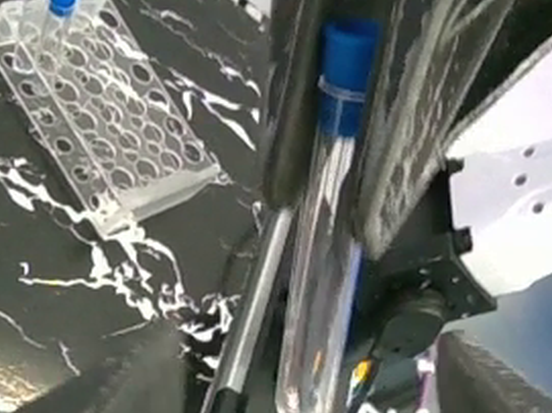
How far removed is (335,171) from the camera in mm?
137

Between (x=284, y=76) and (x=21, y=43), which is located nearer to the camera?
(x=284, y=76)

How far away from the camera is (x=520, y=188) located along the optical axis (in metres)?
0.383

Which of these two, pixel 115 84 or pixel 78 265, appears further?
pixel 115 84

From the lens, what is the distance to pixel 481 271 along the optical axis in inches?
15.40

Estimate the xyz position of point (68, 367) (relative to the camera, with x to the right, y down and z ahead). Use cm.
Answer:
(-10.4, 8.1, 40.3)

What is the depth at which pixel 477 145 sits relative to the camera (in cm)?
76.5

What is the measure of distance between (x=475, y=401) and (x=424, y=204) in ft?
0.981

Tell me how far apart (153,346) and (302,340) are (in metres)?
0.033

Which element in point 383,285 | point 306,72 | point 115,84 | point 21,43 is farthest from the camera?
point 115,84

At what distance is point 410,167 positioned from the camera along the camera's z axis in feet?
0.436

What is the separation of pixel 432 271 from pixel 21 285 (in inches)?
8.19

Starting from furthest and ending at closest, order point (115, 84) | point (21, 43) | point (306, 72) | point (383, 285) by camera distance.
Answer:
point (115, 84) → point (21, 43) → point (383, 285) → point (306, 72)

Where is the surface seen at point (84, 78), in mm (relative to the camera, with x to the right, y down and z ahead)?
(-115, -77, 493)

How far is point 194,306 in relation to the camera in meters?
0.470

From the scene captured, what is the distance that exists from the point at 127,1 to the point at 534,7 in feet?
1.440

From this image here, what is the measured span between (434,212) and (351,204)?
0.923 feet

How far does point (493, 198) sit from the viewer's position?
38.8 centimetres

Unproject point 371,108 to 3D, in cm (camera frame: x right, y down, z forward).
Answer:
(1.5, -1.5, 12.6)

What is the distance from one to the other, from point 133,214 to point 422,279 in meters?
0.175

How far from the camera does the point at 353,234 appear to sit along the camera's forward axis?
142 mm

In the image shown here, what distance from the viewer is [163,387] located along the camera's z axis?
0.437 ft
